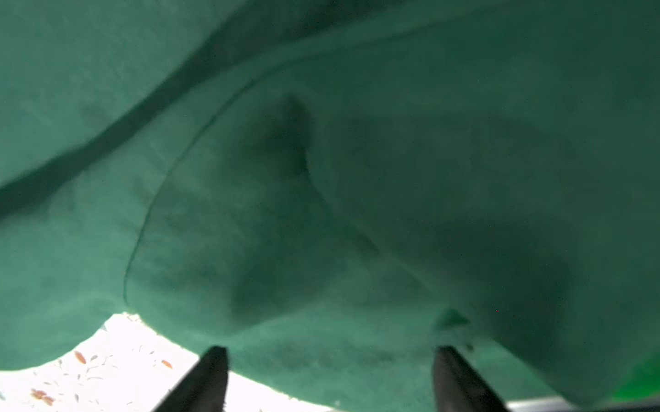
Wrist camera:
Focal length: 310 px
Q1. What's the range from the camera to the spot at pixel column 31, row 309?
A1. 12.7 cm.

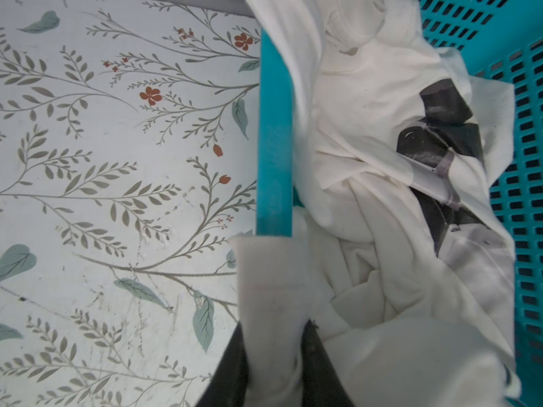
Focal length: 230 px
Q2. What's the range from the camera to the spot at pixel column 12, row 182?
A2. 16.0 cm.

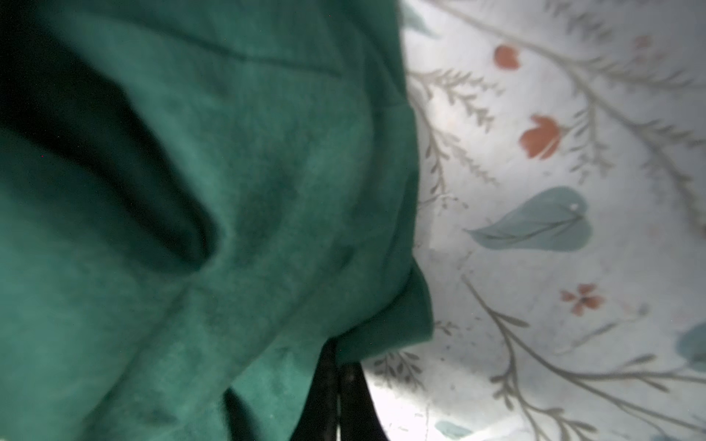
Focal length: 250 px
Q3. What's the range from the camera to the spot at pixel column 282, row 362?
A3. 9.7 cm.

